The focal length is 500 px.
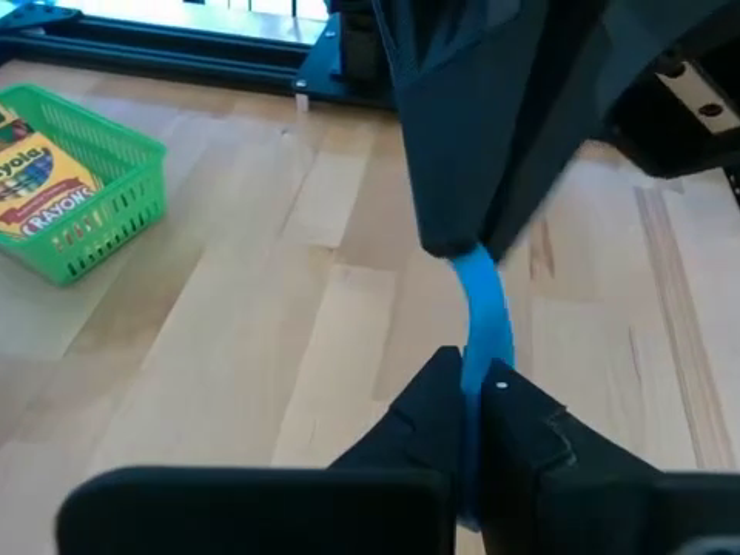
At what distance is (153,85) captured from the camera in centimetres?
51.1

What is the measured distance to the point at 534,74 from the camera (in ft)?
0.30

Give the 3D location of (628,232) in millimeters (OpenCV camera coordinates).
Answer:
(209, -37, 387)

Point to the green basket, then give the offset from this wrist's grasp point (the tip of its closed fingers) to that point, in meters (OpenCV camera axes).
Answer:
[124,207], offset (-0.187, -0.068, 0.247)

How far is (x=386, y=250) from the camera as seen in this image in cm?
37.0

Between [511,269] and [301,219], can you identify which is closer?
[511,269]

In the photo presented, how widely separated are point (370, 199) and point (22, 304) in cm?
24.8

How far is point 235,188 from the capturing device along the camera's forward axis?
41.3 cm

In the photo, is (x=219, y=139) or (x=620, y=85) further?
(x=219, y=139)

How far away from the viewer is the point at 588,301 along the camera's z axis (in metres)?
0.34

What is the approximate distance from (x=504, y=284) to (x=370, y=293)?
0.10 meters

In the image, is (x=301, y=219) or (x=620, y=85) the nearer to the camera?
(x=620, y=85)

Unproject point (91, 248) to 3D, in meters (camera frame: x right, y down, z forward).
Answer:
(-0.184, -0.019, 0.346)

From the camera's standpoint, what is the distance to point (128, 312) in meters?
0.33

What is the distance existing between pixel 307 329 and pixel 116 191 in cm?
15.6

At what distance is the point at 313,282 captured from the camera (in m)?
0.35

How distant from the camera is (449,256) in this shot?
0.09 metres

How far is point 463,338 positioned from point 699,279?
194 mm
